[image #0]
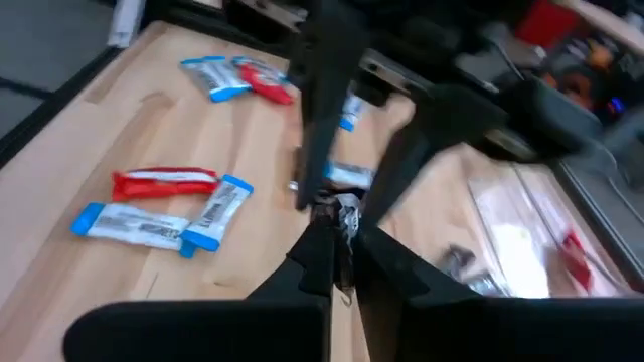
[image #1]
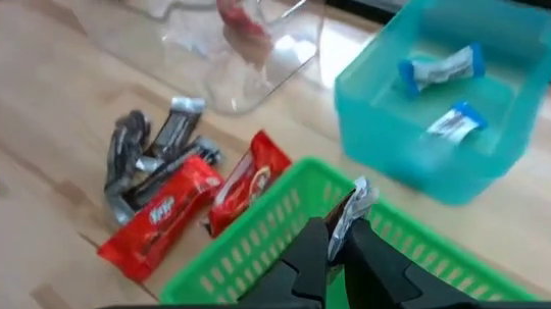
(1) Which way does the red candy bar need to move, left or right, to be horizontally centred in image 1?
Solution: right
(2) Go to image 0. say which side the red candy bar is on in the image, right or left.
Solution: left
